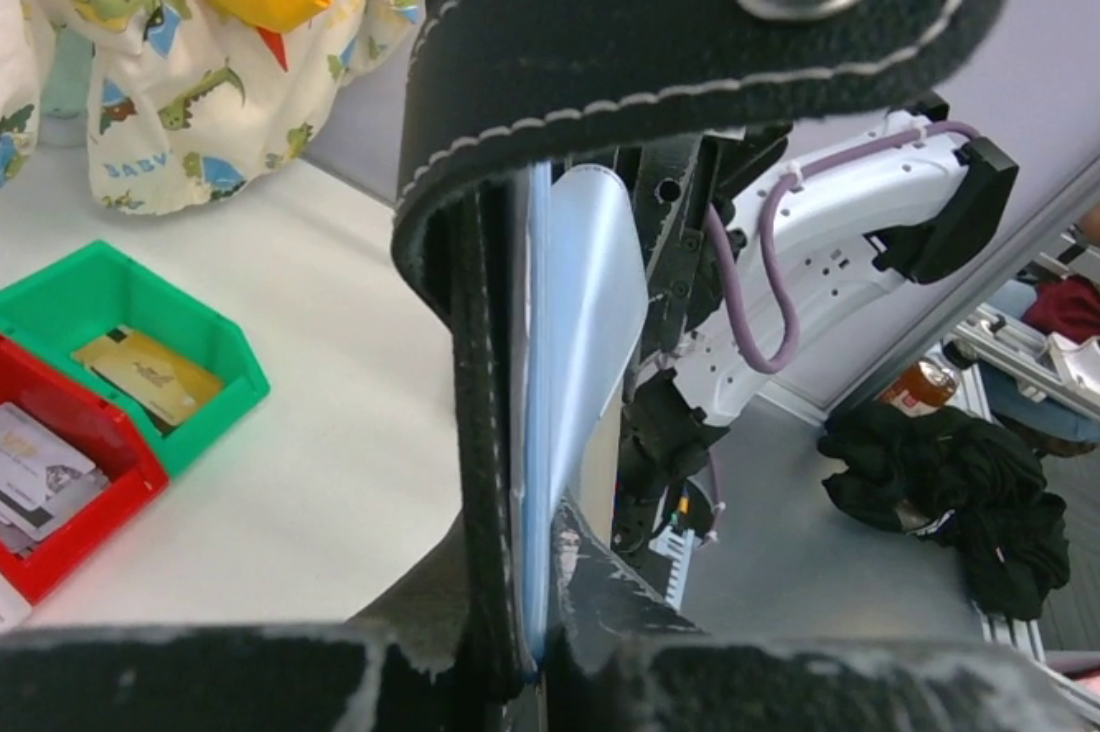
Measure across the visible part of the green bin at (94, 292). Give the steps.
True span ≈ 18.1 cm
Opposite edges: (43, 270), (231, 422)
Span in the image = √((231 - 43)² + (422 - 270)²) = 242 px
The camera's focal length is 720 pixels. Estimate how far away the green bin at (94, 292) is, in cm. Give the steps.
Distance from the camera = focal length × true span / span in the image = 720 × 18.1 / 242 = 53.9 cm
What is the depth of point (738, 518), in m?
0.777
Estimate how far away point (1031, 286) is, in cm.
159.1
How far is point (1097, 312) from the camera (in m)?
1.371
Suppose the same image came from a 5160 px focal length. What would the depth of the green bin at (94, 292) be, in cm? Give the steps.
Distance from the camera = focal length × true span / span in the image = 5160 × 18.1 / 242 = 385.9 cm
